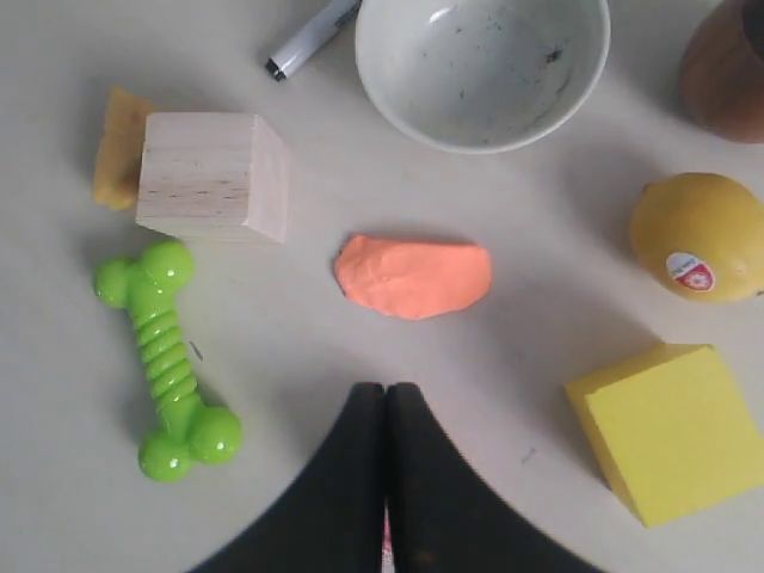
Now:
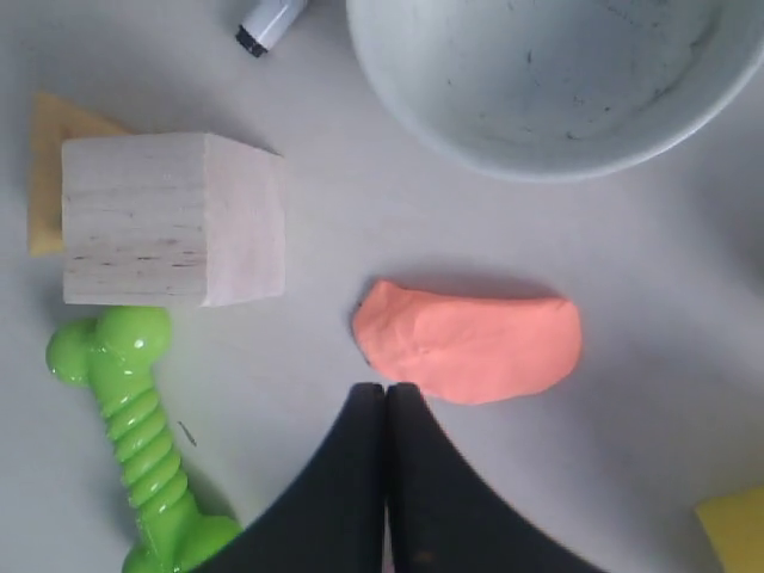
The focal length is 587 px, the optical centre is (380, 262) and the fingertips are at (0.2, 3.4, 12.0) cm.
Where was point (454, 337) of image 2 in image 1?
[407, 269]
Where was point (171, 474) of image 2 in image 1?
[185, 374]
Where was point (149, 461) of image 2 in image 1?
[169, 362]
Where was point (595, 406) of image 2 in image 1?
[499, 318]
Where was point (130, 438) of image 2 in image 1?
[155, 344]
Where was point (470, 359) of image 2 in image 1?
[417, 285]
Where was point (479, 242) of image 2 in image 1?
[425, 209]
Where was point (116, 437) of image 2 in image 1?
[143, 343]
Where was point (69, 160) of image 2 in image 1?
[152, 126]
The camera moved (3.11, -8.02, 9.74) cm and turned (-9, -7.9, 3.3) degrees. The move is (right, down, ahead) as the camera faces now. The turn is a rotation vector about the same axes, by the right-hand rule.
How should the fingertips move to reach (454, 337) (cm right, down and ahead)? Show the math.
In image 1: (407, 269)
Lens distortion: small
With the camera's turn undone = (407, 269) rotated by (9, 7.9, -3.3) degrees = (488, 171)
Shift in y = 171 − 337 = -166 px
Pixels from centre = 171 − 262 = -91 px
Depth = (focal length × move down − pixels from centre × move ahead) / shift = (587 × (-8.02) − (-91) × 9.74) / (-166) = (-4707.74 − (-886.34)) / (-166) = -3821.4 / (-166) = 23.0 cm
Right of the camera = (x − centre x) × depth / focal length = (454 − 380) × 23.0 / 587 = 2.9 cm
Down from the camera = (y − centre y) × depth / focal length = (337 − 262) × 23.0 / 587 = 2.9 cm
From the fingertips = (right, down, depth) − fingertips = (2.9, 2.9, 23.0) − (0.2, 3.4, 12.0) = (2.7, -0.5, 11.0) cm
If I closed now, would that point be between the fingertips? no
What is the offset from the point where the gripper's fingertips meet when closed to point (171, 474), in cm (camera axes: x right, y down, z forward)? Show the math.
In image 1: (185, 374)
Lens distortion: small
With the camera's turn undone = (185, 374) rotated by (9, 7.9, -3.3) degrees = (278, 286)
Shift in y = 286 − 474 = -188 px
Pixels from centre = 286 − 262 = 24 px
Depth = (focal length × move down − pixels from centre × move ahead) / shift = (587 × (-8.02) − 24 × 9.74) / (-188) = (-4707.74 − 233.76) / (-188) = -4941.5 / (-188) = 26.3 cm
Right of the camera = (x − centre x) × depth / focal length = (171 − 380) × 26.3 / 587 = -9.4 cm
Down from the camera = (y − centre y) × depth / focal length = (474 − 262) × 26.3 / 587 = 9.5 cm
From the fingertips = (right, down, depth) − fingertips = (-9.4, 9.5, 26.3) − (0.2, 3.4, 12.0) = (-9.6, 6.1, 14.3) cm
If I closed now, would that point be between the fingertips? no
